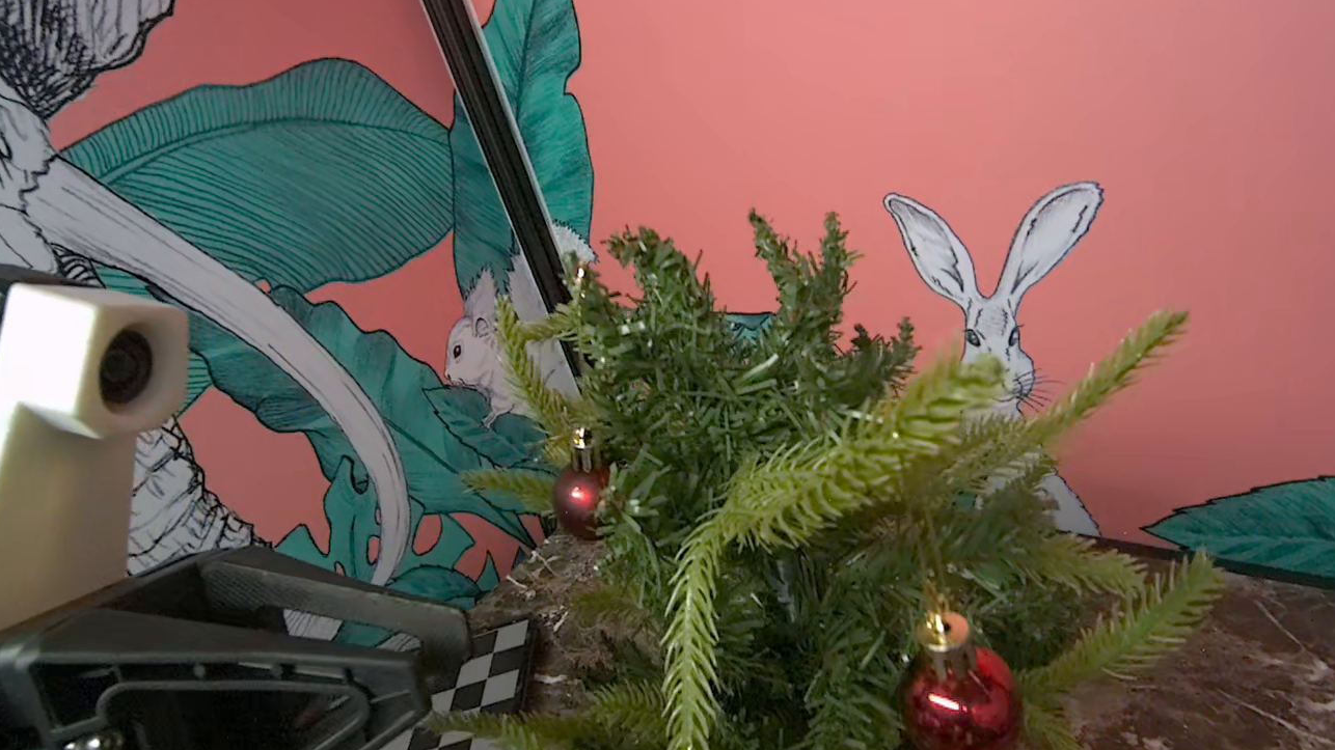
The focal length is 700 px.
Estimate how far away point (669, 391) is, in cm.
24.2
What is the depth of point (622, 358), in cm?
23.4
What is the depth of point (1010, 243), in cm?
54.9
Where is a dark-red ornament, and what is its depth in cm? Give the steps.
Pixel: (962, 697)
Opposite edges: (909, 679), (1020, 710)
Apparent size = sqrt((1020 - 909)**2 + (710 - 679)**2) = 115 px
Real size ~ 2.5 cm
Depth = focal length * real size / apparent size = 700 * 2.5 / 115 = 15.2 cm
